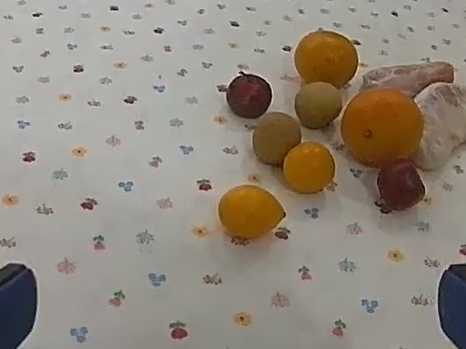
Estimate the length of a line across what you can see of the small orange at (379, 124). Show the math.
Real size ~ 4.4 cm
Edge pixels: (341, 136), (421, 113)
Apparent size = sqrt((421 - 341)**2 + (136 - 113)**2) = 83 px
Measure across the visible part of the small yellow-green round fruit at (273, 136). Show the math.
Real size ~ 2.6 cm
Edge pixels: (257, 157), (290, 117)
Apparent size = sqrt((290 - 257)**2 + (157 - 117)**2) = 52 px
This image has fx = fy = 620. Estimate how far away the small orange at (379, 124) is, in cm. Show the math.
Depth = focal length * real size / apparent size = 620 * 4.4 / 83 = 32.9 cm
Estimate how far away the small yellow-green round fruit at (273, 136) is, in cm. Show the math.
Depth = focal length * real size / apparent size = 620 * 2.6 / 52 = 31.0 cm
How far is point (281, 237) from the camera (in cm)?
27.6
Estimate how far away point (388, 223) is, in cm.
29.0
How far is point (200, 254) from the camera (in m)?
0.262
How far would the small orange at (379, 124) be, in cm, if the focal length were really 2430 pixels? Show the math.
Depth = focal length * real size / apparent size = 2430 * 4.4 / 83 = 128.8 cm
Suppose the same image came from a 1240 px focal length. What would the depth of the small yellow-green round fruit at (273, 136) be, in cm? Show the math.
Depth = focal length * real size / apparent size = 1240 * 2.6 / 52 = 62.0 cm
